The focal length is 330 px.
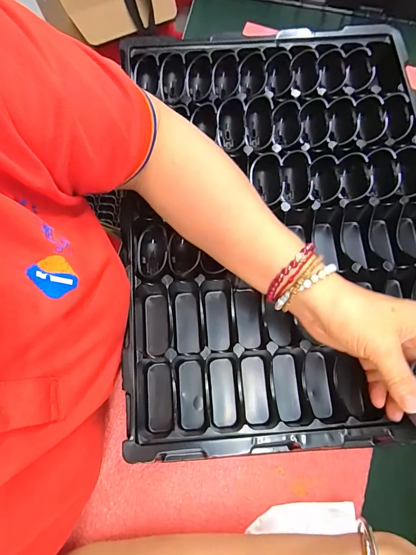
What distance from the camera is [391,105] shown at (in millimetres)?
405

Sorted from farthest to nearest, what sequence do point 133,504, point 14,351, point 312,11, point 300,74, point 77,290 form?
point 312,11, point 300,74, point 133,504, point 77,290, point 14,351

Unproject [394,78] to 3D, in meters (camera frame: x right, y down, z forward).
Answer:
(0.220, -0.226, 0.413)

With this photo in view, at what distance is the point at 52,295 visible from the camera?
20.0 cm

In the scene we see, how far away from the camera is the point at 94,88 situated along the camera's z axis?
229 mm

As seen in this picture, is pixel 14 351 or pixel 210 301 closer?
pixel 14 351

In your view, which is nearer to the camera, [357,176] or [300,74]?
[357,176]

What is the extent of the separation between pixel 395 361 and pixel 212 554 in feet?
0.644

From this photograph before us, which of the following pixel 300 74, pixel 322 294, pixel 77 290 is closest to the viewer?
pixel 77 290

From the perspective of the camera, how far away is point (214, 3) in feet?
1.713

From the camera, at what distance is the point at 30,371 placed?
7.86 inches

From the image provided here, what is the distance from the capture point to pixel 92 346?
0.239 metres

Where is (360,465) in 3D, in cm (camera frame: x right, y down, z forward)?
(14.0, 17.6, 27.8)

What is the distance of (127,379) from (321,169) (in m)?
0.305

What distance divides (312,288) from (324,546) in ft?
0.602

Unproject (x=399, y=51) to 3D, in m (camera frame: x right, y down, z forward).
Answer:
(0.229, -0.262, 0.425)

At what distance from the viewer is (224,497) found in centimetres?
27.6

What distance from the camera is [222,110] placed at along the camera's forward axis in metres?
0.408

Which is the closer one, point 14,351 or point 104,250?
point 14,351

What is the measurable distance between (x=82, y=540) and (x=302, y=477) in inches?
8.03

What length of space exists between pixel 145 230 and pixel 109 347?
0.475ft

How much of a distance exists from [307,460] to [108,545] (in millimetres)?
186

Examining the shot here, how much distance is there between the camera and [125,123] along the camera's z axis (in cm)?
25.1
